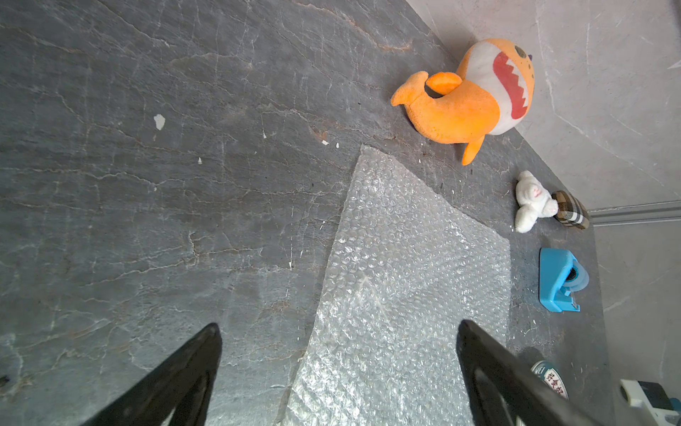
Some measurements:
Nearer to camera: point 611,391, or point 72,378?
Answer:
Pretty sure it's point 72,378.
Guess how far point 484,350 is from the lens. Give it in mm.
Answer:
I'd say 79 mm.
depth of point 143,251
Give it in mm.
Answer:
It's about 149 mm away.
